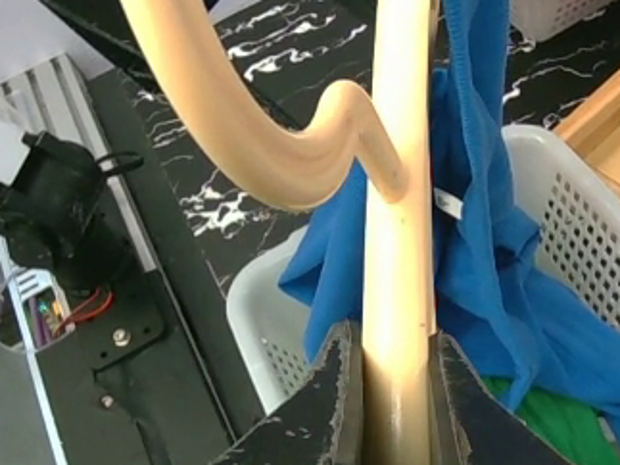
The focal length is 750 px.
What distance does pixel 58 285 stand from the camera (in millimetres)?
673

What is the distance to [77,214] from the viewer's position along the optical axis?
1.966ft

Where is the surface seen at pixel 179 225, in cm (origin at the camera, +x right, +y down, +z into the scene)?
(-11.8, -0.6, 71.4)

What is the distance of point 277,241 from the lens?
671 mm

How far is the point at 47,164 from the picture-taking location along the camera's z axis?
1.927 feet

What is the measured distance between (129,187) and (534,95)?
0.397m

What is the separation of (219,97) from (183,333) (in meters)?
0.580

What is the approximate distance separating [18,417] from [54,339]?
2.75 inches

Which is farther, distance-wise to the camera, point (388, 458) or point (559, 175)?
point (559, 175)

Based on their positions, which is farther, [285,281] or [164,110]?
[164,110]

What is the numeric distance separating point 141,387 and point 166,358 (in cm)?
2.9

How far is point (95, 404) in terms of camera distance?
24.57 inches

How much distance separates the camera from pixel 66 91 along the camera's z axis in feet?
2.807

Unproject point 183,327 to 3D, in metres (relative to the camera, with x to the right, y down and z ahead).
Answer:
(-0.104, 0.080, 0.646)

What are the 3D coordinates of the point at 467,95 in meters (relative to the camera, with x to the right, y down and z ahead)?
(0.051, -0.044, 0.238)

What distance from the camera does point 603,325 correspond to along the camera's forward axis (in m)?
0.443

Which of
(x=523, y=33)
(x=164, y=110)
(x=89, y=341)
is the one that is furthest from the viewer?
(x=164, y=110)

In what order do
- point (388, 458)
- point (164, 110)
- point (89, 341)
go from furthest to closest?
point (164, 110)
point (89, 341)
point (388, 458)

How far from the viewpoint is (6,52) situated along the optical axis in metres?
0.868

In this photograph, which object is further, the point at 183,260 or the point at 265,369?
the point at 183,260

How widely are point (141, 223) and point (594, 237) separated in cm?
41.3

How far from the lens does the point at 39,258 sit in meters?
0.610

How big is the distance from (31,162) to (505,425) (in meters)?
0.547
